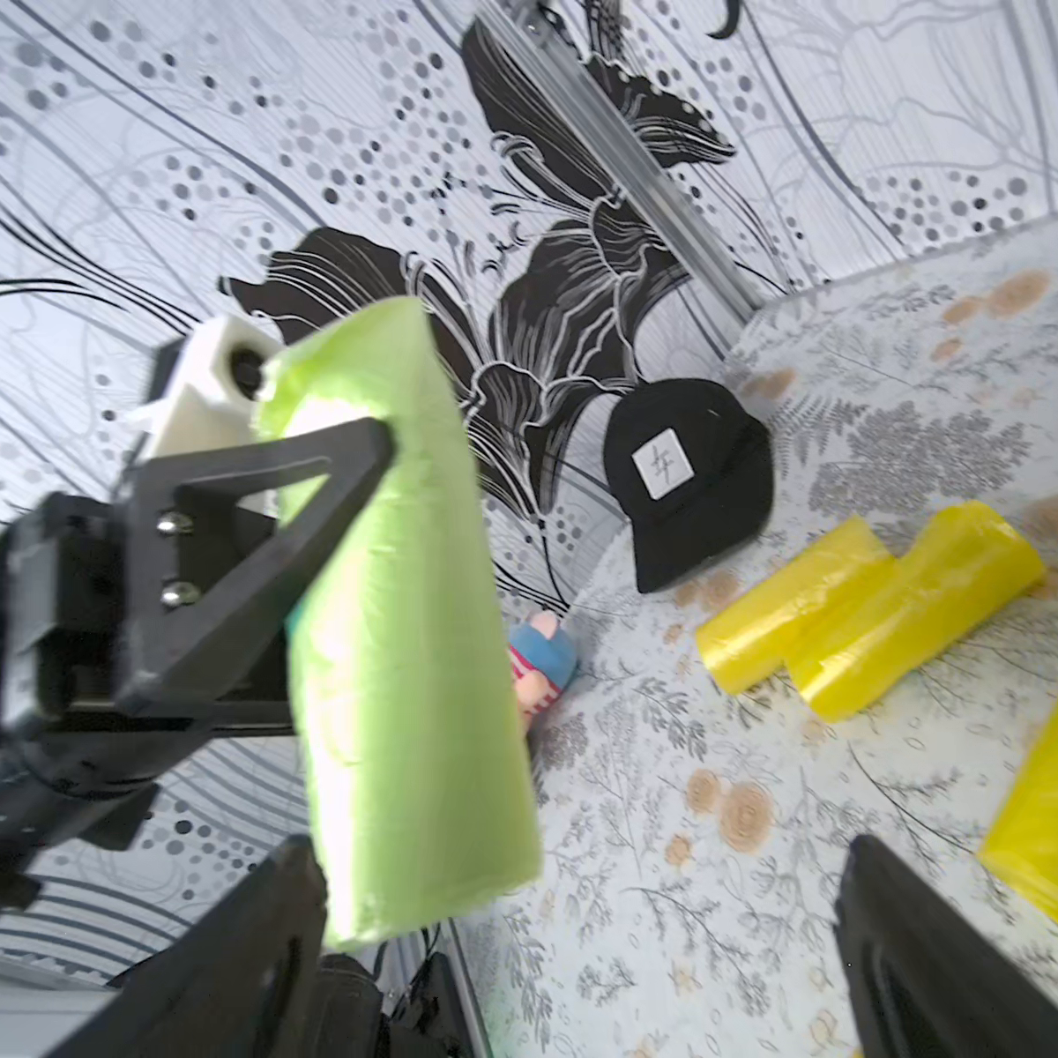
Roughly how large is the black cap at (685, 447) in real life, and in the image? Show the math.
Actual size ≈ 18.1 cm
Opposite edges: (666, 380), (716, 557)
Size in the image = √((716 − 666)² + (557 − 380)²) = 184 px
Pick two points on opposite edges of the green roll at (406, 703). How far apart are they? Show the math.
Actual size ≈ 15.1 cm
Opposite edges: (354, 314), (436, 920)
Size in the image = √((436 − 354)² + (920 − 314)²) = 612 px
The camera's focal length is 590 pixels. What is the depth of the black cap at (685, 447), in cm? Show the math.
Distance = focal length × actual size / size in the image = 590 × 18.1 / 184 = 58.0 cm
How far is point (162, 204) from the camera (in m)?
0.545
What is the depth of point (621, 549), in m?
0.683
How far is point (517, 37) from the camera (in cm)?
65.3
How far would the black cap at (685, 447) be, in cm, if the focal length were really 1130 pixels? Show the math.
Distance = focal length × actual size / size in the image = 1130 × 18.1 / 184 = 111.2 cm
